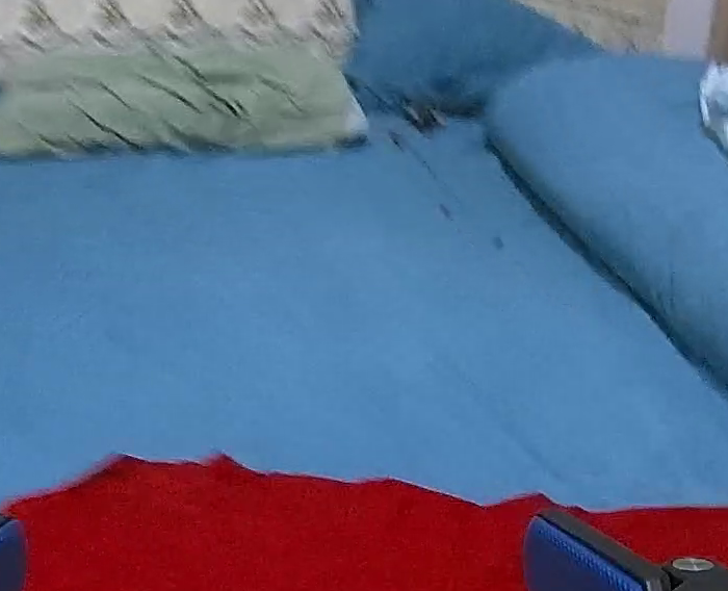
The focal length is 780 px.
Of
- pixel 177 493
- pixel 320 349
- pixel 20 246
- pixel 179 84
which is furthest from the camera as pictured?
pixel 179 84

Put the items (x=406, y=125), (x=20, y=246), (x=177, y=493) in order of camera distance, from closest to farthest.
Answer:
1. (x=177, y=493)
2. (x=20, y=246)
3. (x=406, y=125)

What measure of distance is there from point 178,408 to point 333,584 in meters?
0.24

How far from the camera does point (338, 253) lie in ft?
3.19

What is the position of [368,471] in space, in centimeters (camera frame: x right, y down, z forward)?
(0.5, 14.1, 61.0)

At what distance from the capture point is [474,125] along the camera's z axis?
4.972 ft

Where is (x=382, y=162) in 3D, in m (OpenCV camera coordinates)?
(0.033, -0.224, 1.300)

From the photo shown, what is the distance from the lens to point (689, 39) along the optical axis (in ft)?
5.70

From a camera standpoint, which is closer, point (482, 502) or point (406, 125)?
point (482, 502)

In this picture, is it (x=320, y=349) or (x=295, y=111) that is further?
(x=295, y=111)

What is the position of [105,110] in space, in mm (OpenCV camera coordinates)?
(-431, -319, 1237)

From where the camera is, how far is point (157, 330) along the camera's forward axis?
76.6 centimetres

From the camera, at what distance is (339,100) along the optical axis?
133.1 centimetres

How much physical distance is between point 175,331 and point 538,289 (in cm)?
43.6

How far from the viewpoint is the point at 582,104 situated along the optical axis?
111.6 cm

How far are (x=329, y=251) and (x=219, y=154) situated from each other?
0.39 m

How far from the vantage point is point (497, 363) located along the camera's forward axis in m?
0.77

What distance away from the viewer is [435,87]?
1.53 meters

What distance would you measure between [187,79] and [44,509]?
3.107 feet

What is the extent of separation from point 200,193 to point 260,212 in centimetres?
11.7

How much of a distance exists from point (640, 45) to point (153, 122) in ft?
4.00

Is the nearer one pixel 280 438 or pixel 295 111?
pixel 280 438

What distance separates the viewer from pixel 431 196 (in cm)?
118.1
